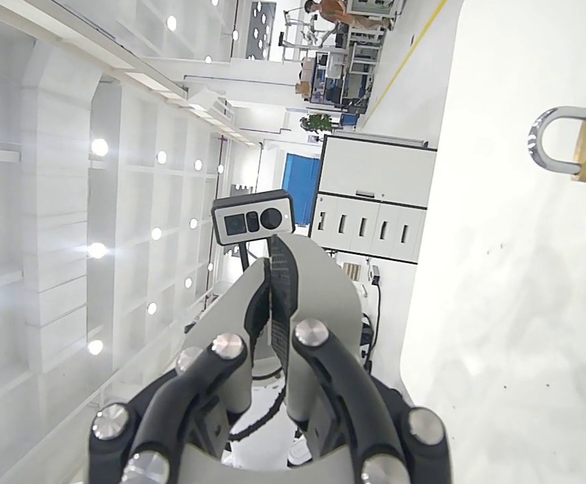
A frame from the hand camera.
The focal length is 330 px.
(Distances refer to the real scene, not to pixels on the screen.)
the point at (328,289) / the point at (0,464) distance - 4.6 meters
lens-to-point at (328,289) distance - 0.1 meters
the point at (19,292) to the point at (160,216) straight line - 2.4 meters
